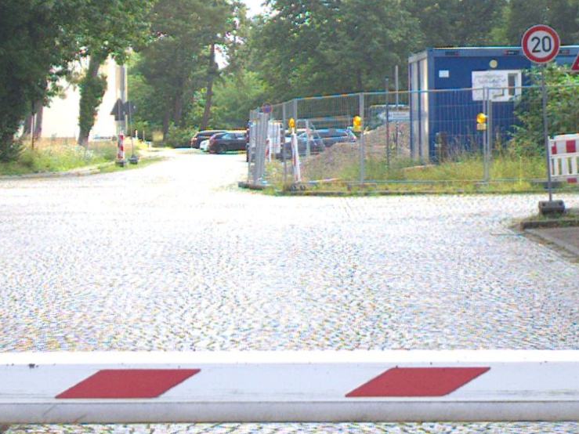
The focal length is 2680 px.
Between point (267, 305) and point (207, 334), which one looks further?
point (267, 305)

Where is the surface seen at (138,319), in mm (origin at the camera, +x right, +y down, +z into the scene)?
(-1178, 787, 20874)

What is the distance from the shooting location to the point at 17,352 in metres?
17.7

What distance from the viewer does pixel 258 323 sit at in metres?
20.8

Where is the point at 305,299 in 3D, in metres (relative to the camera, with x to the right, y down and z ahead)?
(0.14, 0.71, 23.38)

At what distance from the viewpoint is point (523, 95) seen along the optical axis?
56237 millimetres

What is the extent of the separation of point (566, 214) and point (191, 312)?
817 inches

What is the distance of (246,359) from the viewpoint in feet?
58.2

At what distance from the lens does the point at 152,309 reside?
2212cm

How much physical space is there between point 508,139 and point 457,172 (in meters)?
3.45

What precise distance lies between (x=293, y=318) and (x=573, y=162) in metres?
31.4

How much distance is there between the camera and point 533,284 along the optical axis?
2692cm

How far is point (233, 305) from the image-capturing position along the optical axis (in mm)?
22784

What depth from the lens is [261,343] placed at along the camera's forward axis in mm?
18926

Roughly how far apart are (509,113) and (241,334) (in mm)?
33779

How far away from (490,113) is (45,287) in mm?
35416

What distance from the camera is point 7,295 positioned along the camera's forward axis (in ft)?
76.1

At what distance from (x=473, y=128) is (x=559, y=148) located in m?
3.04

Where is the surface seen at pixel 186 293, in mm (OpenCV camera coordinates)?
(-931, 682, 24179)
